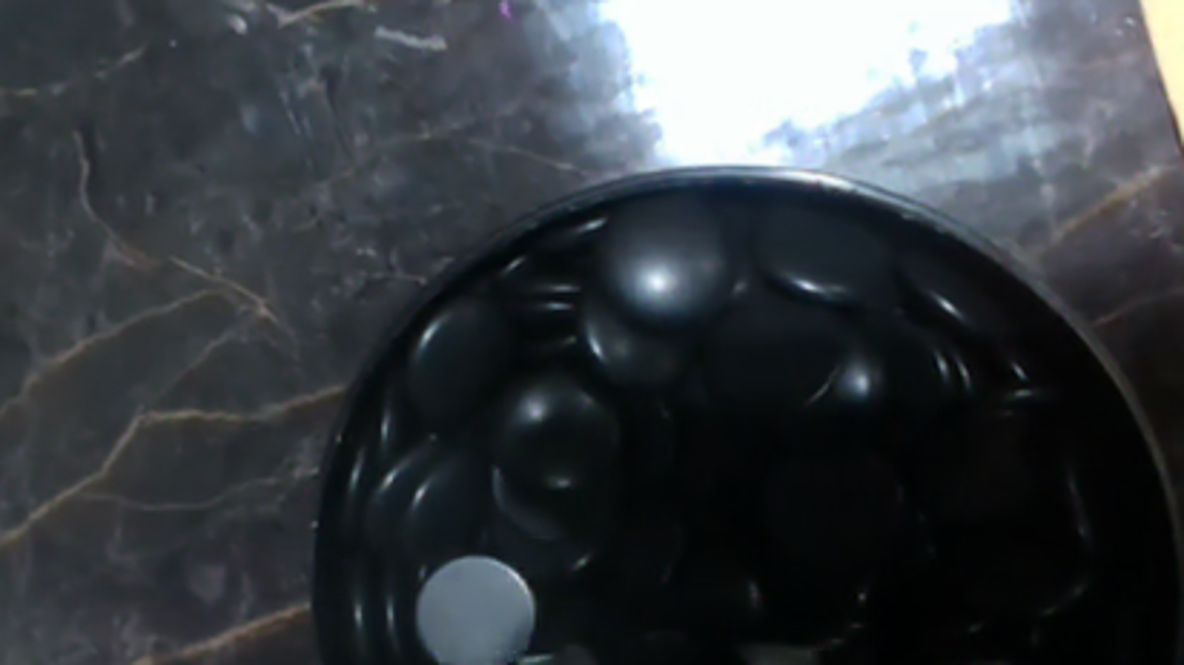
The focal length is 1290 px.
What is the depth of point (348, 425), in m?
0.204
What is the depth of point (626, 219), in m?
0.197
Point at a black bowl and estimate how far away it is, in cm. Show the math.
Position in the image: (738, 402)
Opposite edges: (328, 454), (1156, 454)
Size in pixels = 1156 - 328 = 828 px
Physical size: about 12.0 cm
Depth = focal length * physical size / size in pixels = 1290 * 12.0 / 828 = 18.7 cm
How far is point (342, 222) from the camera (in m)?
0.253
